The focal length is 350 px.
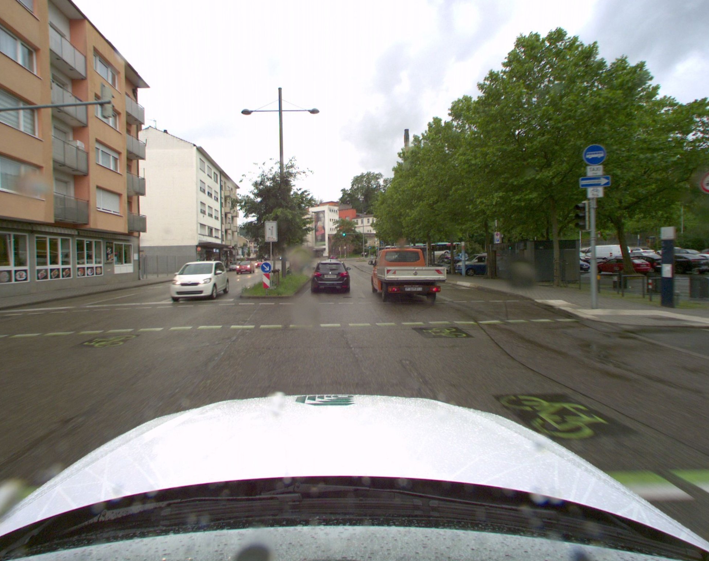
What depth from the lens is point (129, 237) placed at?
26035mm

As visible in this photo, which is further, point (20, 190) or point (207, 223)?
point (207, 223)

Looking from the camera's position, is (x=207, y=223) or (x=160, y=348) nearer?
(x=160, y=348)

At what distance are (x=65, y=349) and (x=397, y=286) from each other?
352 inches

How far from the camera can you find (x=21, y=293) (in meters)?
15.9

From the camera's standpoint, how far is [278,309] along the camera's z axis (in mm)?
10585

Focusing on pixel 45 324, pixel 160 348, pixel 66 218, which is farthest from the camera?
pixel 66 218

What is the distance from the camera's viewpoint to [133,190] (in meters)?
25.2

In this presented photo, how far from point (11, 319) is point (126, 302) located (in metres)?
4.04

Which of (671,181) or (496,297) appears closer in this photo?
(496,297)

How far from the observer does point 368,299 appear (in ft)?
44.0

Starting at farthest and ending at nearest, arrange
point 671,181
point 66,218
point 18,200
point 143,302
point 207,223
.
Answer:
point 207,223, point 671,181, point 66,218, point 18,200, point 143,302

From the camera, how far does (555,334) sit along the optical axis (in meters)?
7.66

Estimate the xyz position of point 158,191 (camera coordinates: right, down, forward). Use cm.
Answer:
(-2508, -1122, 4235)

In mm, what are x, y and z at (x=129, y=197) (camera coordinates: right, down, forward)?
(-18029, -6480, 26242)

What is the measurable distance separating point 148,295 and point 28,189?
26.2ft

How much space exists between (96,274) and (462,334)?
2456 centimetres

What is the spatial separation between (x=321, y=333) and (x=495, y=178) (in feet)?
52.3

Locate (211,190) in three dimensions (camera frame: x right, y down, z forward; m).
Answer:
(-21.71, -13.40, 50.93)

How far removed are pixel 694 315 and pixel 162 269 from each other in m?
36.1

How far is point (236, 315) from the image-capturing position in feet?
30.7

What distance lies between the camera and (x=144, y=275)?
2964cm

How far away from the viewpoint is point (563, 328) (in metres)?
8.38
